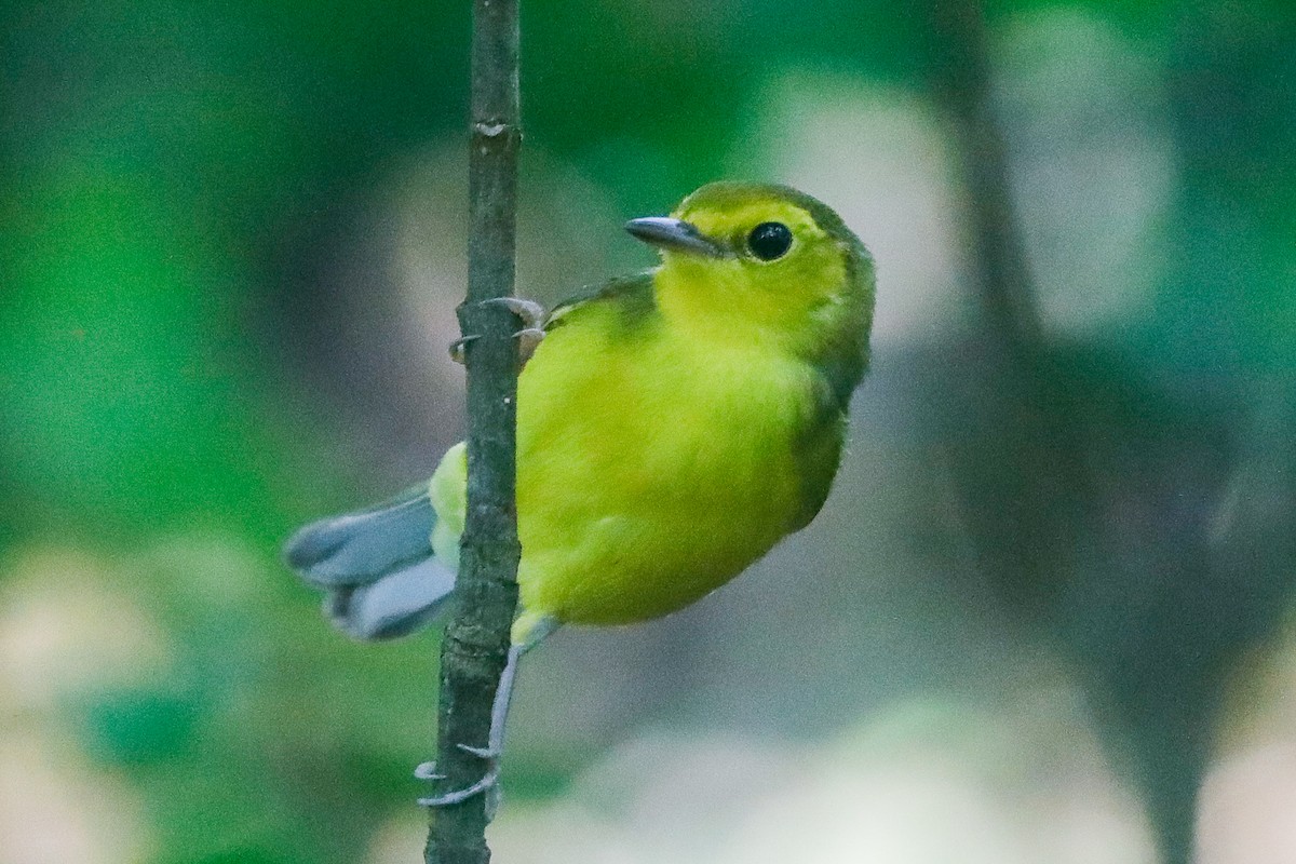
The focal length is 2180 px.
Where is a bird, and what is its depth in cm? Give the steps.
Pixel: (643, 430)
Edge pixels: (358, 637), (866, 248)
Span in the image = sqrt((866 - 358)**2 + (637 - 248)**2) = 640 px
Real span ~ 8.6 cm
Depth = focal length * real span / span in the image = 2180 * 8.6 / 640 = 29.3 cm
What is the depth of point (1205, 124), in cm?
32.1
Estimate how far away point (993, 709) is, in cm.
36.0
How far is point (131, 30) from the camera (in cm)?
34.1
